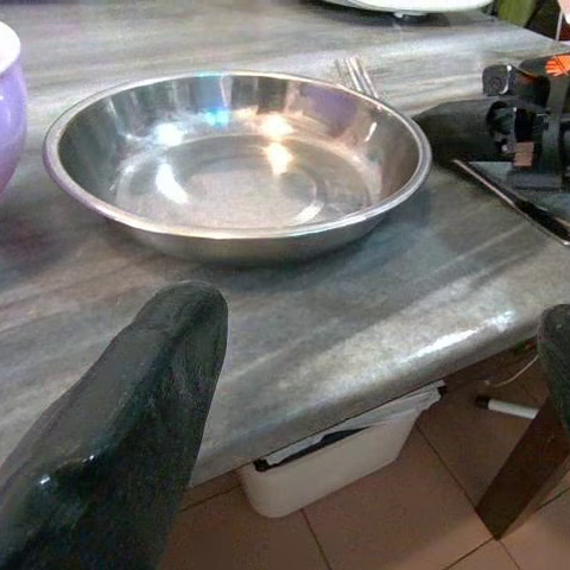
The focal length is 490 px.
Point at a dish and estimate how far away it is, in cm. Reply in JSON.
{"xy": [232, 162], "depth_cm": 24.3}
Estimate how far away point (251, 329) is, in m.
0.167
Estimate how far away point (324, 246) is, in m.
0.179
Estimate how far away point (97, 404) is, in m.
0.061
